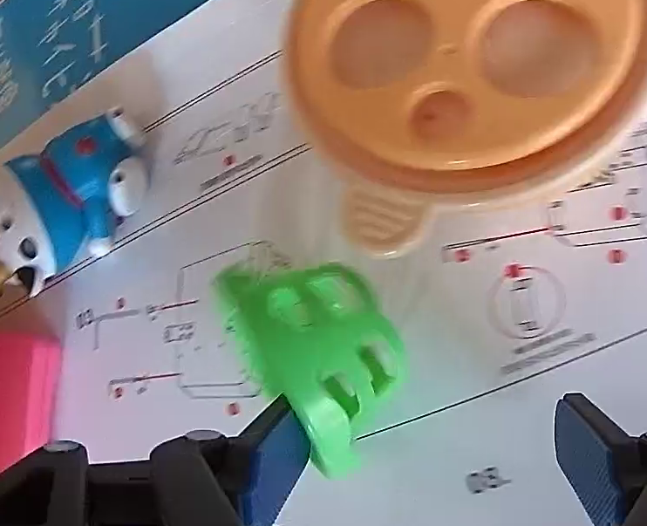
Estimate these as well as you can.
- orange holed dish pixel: (479,35)
